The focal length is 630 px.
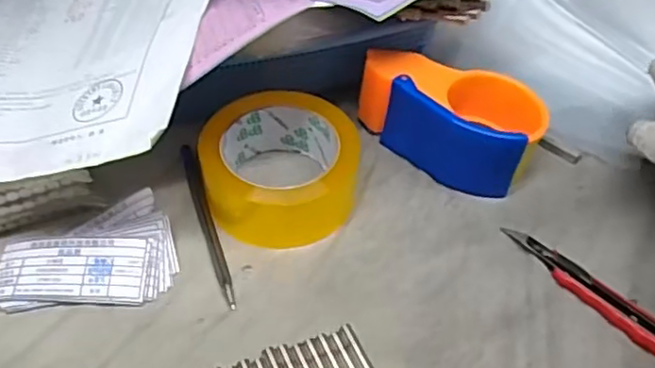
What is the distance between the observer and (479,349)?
381 mm

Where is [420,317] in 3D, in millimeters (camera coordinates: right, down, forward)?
(58, 83, 394)

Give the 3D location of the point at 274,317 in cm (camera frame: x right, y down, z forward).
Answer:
(-3.3, 8.2, 38.8)

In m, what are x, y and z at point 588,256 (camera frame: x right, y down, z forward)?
(0.177, 0.049, 0.427)

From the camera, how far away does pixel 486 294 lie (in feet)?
1.33

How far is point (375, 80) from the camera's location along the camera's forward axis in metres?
0.47

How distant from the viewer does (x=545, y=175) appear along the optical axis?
1.546ft

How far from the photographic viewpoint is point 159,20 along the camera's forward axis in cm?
42.8

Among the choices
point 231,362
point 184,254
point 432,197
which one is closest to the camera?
point 231,362

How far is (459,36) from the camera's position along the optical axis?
0.55 meters

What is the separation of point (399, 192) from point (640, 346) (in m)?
0.18

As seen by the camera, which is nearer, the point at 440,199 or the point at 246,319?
the point at 246,319

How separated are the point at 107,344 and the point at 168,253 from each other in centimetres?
6.9

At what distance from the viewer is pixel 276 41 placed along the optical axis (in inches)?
15.81

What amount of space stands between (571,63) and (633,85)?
0.177 ft

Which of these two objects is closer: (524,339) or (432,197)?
(524,339)

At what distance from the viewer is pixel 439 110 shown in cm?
43.5

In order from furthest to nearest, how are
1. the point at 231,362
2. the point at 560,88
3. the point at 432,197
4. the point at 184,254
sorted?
the point at 560,88, the point at 432,197, the point at 184,254, the point at 231,362

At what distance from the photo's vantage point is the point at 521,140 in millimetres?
424

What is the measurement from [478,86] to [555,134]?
87 mm

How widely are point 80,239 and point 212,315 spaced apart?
0.336 feet

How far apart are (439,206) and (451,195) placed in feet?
0.05

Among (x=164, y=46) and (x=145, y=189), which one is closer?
(x=164, y=46)
